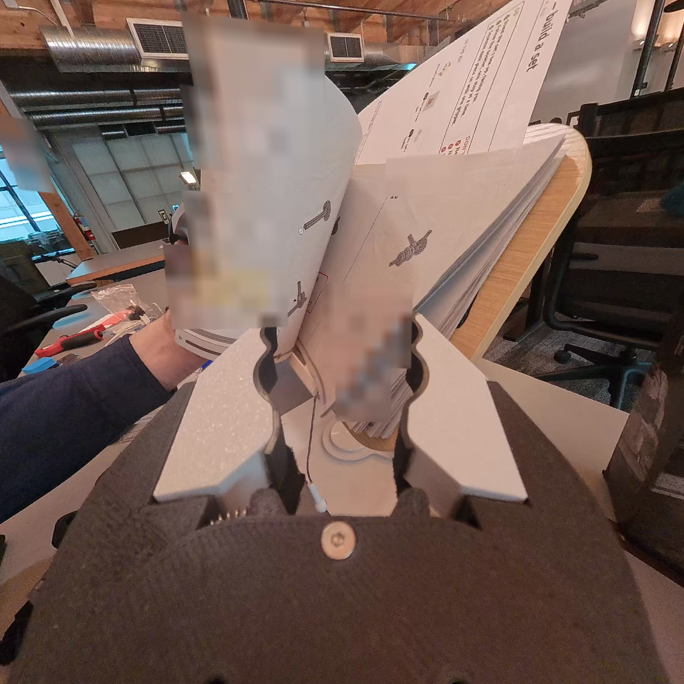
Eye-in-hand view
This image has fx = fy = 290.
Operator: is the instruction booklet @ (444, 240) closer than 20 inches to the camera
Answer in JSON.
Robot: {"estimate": true}
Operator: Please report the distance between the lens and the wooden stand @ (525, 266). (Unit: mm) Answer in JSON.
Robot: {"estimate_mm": 157}
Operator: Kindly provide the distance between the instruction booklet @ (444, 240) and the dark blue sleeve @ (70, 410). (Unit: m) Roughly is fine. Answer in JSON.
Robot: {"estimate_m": 0.37}
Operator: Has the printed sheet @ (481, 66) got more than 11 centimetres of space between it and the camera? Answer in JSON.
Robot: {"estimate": true}
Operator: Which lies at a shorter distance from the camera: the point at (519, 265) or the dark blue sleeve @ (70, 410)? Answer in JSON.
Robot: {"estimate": "point at (519, 265)"}
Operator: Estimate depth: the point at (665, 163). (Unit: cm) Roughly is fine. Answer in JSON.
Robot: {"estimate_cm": 65}
